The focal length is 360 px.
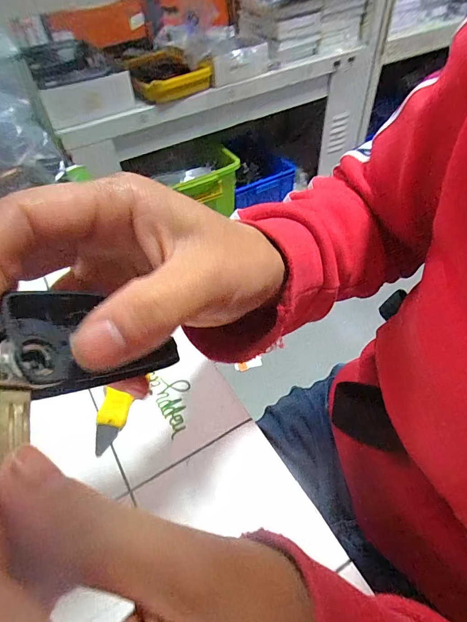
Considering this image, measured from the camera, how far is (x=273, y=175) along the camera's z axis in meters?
1.535

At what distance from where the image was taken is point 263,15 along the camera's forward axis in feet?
3.930

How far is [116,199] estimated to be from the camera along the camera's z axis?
0.404 ft

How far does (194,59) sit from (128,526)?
55.38 inches

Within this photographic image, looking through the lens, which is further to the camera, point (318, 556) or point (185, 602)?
point (318, 556)

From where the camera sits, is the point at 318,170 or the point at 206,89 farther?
the point at 318,170

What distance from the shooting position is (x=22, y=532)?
2.71 inches

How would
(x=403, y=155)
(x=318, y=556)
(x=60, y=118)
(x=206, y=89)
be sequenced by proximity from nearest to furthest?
(x=318, y=556) → (x=403, y=155) → (x=60, y=118) → (x=206, y=89)

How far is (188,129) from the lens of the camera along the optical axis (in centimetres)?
120.8

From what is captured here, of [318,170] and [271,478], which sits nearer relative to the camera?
[271,478]

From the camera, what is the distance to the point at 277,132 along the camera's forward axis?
1.430 metres

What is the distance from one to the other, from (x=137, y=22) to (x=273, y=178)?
0.748 metres

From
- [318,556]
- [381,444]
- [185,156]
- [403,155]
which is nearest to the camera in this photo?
[318,556]

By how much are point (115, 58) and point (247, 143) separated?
1.617ft

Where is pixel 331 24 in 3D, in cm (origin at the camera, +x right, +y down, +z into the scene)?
(31.9, -93.7, 128.0)

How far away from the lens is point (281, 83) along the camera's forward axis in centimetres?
129.7

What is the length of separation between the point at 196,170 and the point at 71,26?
579 mm

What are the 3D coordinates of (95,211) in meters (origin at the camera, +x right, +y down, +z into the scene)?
(-0.045, -0.032, 0.120)

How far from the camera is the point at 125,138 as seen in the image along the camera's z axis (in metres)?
1.091

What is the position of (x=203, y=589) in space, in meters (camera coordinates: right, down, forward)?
(-0.006, 0.055, 0.066)

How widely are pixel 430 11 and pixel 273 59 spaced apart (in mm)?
705

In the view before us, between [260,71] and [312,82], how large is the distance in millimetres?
246

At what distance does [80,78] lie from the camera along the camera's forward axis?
945mm
